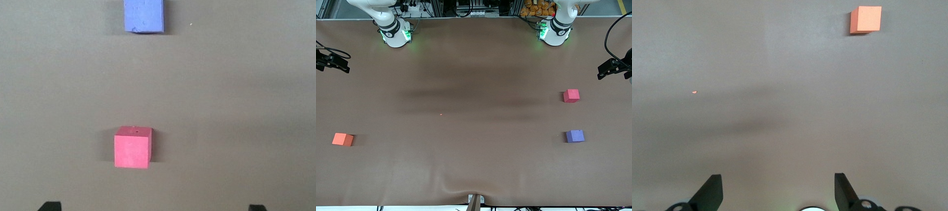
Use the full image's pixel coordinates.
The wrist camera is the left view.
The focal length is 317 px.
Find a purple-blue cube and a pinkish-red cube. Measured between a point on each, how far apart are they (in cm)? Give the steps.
Purple-blue cube: at (144, 14), depth ≈ 51.2 cm
Pinkish-red cube: at (133, 147), depth ≈ 55.4 cm
Difference in the image plane ≈ 22.2 cm
Depth difference = 55.4 − 51.2 = 4.2 cm
Total distance = √(difference in the image plane² + depth difference²) = √(22.2² + 4.2²) = 22.6 cm
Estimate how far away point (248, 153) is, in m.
0.611
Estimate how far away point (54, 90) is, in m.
0.596
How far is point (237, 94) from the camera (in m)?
0.590
